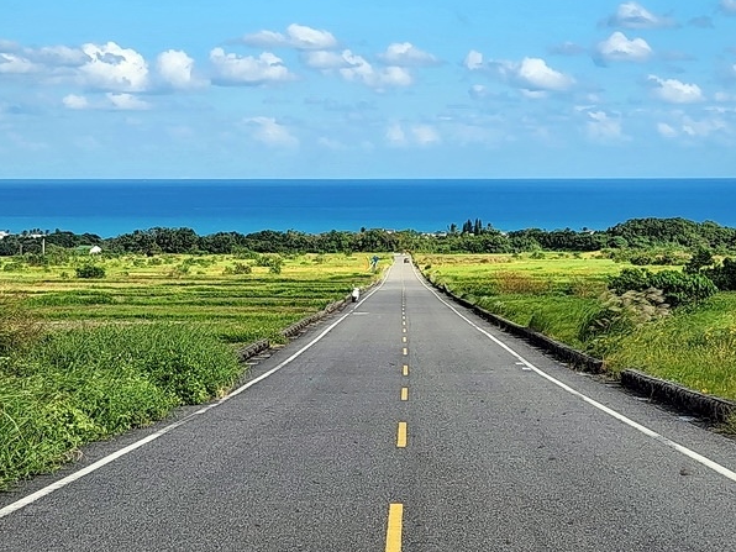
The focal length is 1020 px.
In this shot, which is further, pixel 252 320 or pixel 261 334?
pixel 252 320

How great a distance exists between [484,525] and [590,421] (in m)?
6.79

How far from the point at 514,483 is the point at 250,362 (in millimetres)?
17303

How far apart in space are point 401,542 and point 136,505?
8.52 ft

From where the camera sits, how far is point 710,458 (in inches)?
442

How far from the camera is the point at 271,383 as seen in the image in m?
20.5

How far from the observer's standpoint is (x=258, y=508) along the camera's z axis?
8.59 metres

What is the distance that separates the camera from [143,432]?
13.3m

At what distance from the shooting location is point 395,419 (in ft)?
47.7

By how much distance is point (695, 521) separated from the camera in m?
8.07

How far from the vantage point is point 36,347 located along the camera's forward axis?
55.0 ft

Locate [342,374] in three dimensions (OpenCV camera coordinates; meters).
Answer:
(-0.55, 2.15, 22.41)

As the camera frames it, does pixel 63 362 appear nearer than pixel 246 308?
Yes

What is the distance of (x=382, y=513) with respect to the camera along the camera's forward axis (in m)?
8.37

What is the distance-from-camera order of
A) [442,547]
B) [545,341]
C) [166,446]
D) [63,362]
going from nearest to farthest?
[442,547] < [166,446] < [63,362] < [545,341]

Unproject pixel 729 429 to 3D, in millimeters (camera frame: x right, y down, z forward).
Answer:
(4797, 2033, 13552)

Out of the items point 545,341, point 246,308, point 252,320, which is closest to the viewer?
point 545,341

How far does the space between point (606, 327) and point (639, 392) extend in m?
9.08

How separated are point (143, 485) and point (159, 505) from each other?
0.93m

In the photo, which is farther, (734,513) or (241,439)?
(241,439)

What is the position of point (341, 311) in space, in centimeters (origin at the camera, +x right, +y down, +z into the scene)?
(-143, 193, 5530)

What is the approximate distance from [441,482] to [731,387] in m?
7.96

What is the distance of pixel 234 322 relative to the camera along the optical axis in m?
42.8
